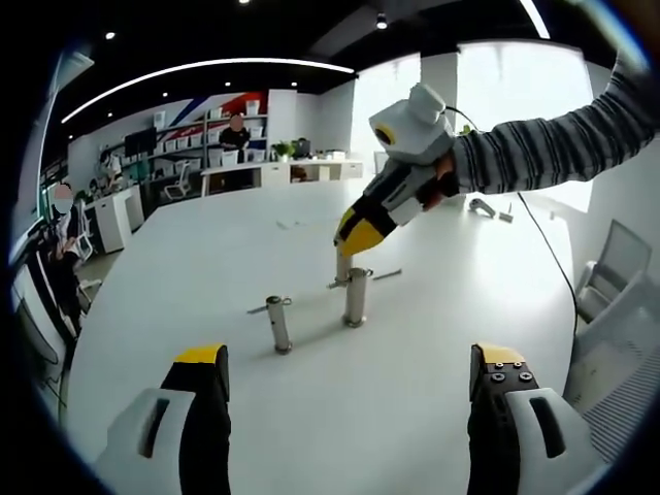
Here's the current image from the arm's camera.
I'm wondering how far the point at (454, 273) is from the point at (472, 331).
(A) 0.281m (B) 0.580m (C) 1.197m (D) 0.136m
(D) 0.136m
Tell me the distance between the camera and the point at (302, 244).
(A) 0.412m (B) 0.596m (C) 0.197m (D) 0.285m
(A) 0.412m
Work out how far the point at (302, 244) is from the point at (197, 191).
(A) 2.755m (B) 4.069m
(B) 4.069m
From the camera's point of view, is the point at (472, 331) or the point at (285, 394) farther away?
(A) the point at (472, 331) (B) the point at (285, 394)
(A) the point at (472, 331)
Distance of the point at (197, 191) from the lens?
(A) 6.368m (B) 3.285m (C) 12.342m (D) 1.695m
(B) 3.285m
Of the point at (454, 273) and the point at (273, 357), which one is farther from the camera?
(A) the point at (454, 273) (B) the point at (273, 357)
(A) the point at (454, 273)
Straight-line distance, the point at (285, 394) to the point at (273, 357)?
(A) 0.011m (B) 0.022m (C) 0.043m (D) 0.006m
(C) 0.043m
